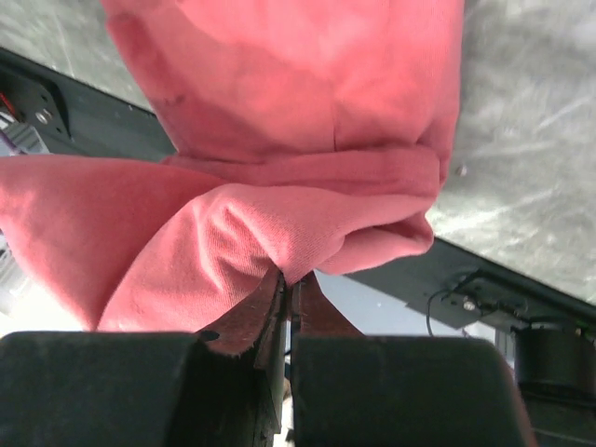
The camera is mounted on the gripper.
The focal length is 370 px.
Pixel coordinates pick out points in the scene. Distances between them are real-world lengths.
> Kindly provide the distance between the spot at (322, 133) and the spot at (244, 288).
around 0.134 m
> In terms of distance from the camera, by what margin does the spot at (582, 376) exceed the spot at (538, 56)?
around 0.112 m
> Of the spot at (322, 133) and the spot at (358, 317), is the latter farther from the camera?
yes
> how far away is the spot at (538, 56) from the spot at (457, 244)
around 0.164 m
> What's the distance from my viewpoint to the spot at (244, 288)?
around 0.143 m
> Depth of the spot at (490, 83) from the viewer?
around 0.198 m
